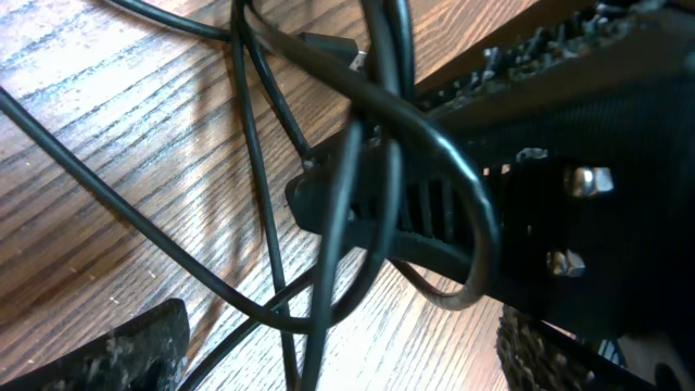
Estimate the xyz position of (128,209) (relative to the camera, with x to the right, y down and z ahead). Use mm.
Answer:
(-71, 4, 113)

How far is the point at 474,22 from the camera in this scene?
0.697ft

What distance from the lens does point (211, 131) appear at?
0.13m

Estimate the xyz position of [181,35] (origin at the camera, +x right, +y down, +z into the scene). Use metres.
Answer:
(-0.058, -0.056, 0.121)

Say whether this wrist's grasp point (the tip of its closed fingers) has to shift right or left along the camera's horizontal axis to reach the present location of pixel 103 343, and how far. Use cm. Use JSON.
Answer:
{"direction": "left", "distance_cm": 4.6}

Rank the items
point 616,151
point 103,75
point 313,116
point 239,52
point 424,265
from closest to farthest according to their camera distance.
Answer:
point 616,151 < point 424,265 < point 103,75 < point 239,52 < point 313,116

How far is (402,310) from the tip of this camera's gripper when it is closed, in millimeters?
101

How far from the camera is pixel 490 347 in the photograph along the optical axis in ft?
0.78

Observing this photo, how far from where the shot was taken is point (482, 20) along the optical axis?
21.7 centimetres

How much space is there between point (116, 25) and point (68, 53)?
0.02 metres

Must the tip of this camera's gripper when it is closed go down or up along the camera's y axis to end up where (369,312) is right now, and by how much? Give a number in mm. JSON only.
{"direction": "down", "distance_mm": 24}

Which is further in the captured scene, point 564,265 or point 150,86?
point 150,86

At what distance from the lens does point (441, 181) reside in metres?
0.08

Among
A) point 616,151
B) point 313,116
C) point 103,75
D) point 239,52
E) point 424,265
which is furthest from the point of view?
point 313,116

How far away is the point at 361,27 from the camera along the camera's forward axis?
0.540ft

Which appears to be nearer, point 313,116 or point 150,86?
point 150,86

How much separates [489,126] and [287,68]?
106 mm

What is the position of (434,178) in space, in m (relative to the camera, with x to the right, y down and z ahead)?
(0.019, -0.004, 0.076)

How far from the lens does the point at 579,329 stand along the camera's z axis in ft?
0.26

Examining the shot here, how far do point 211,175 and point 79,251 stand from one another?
4.6cm

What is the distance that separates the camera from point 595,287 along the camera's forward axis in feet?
0.23

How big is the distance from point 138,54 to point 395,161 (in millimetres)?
100

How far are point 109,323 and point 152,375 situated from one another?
0.142ft

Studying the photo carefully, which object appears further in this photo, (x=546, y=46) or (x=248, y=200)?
(x=248, y=200)

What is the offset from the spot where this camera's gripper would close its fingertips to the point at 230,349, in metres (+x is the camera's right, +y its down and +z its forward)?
(-0.044, 0.025, 0.040)

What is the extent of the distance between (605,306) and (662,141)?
0.127ft

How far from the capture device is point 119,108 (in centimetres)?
11.2
